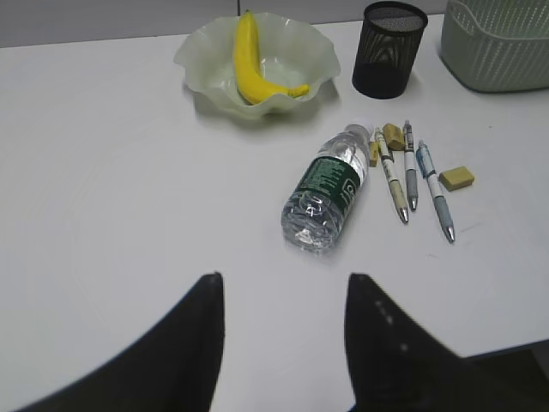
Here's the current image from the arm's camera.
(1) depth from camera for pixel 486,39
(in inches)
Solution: 21.2
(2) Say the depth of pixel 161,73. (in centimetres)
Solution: 60.9
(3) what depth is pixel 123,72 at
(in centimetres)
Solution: 60.6
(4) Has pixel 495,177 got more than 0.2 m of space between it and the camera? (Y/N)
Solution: Y
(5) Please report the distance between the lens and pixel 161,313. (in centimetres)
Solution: 36.9
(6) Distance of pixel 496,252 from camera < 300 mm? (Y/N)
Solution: N
